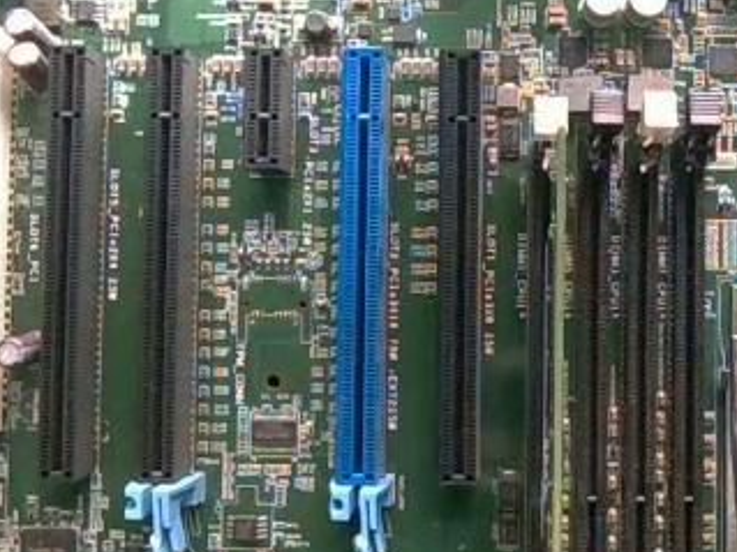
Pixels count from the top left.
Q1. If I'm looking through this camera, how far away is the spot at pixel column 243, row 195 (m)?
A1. 0.203

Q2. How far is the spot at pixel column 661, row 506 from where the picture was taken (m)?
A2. 0.187

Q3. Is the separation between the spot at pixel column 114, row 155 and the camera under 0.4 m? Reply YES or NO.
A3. YES

